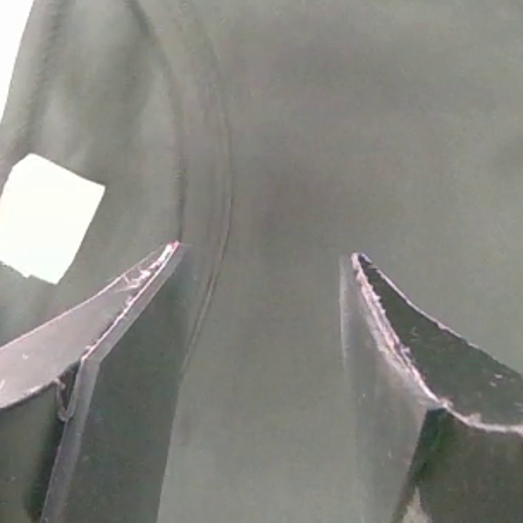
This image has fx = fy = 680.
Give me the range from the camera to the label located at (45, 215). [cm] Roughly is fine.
About 22cm.
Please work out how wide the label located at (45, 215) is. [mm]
About 28mm.
